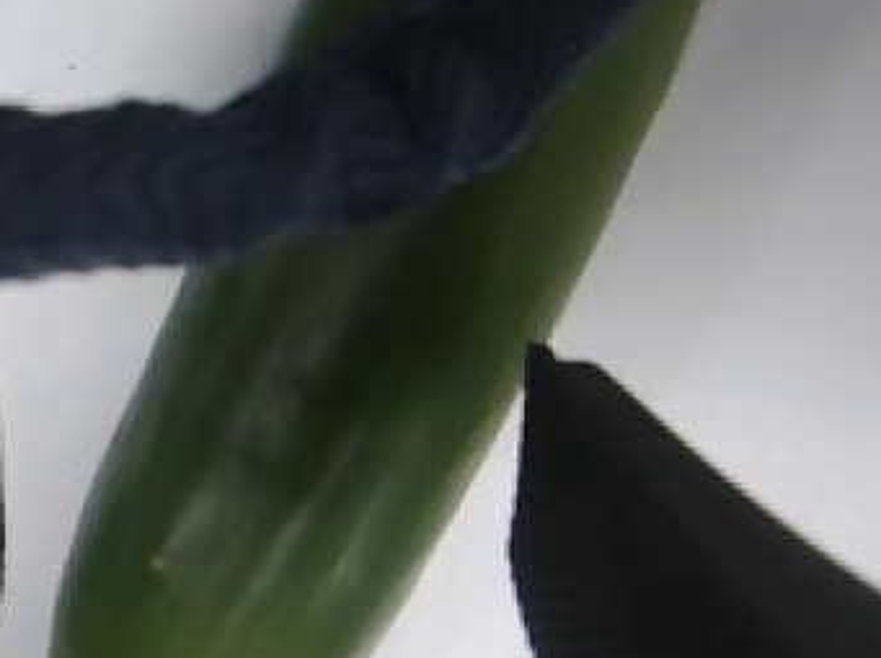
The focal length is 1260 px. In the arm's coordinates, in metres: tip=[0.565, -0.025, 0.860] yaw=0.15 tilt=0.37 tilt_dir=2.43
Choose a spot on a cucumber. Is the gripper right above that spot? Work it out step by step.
Cucumber: at (437, 316)
Spot straight below the gripper: (301, 389)
Error right in the picture ≈ 0.015 m
Error up in the picture ≈ 0.009 m
Picture right, in the arm's axes = (cos(yaw), sin(yaw)) = (cos(0.15), sin(0.15)) = (0.989, 0.149)
Picture up, in the arm's axes = (-sin(yaw), cos(yaw)) = (-0.149, 0.989)
Move = error right × picture right + error up × picture up = 0.015 × (0.989, 0.149) + 0.009 × (-0.149, 0.989) = (0.013, 0.011) m
Target = tip + move = (0.565, -0.025) + (0.013, 0.011) = (0.578, -0.014) m
Length of the move = √(0.013² + 0.011²) = 0.017 m
Lined up (within 0.02 m)? 0.017 < 0.02, so yes
